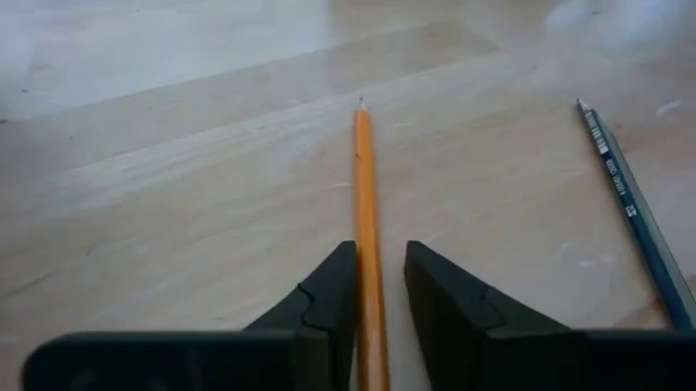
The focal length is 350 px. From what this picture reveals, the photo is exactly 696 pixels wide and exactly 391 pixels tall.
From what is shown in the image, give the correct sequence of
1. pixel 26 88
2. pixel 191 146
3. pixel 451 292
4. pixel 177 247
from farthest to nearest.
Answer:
pixel 26 88 > pixel 191 146 > pixel 177 247 > pixel 451 292

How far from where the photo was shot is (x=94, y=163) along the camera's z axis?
0.12 metres

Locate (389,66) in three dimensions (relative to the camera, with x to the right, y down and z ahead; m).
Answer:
(0.017, -0.058, 0.153)

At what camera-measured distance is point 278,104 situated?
0.14m

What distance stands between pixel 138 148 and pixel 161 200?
1.12 inches

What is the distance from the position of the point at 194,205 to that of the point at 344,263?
0.171 ft

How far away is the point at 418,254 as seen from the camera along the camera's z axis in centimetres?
9.1

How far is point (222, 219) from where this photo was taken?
104 millimetres

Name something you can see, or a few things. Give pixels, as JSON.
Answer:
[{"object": "orange pencil", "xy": [368, 186]}]

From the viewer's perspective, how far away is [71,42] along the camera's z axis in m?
0.17

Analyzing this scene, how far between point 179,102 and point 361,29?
0.306 ft

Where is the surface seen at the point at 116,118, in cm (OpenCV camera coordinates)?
(-8.9, -3.1, 13.3)

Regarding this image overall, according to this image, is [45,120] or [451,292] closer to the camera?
[451,292]

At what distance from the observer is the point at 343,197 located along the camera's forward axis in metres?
0.11

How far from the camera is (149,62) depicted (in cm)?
15.8

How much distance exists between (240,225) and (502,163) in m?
0.09

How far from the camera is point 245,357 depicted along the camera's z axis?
0.117ft

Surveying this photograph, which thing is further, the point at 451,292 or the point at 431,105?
the point at 431,105
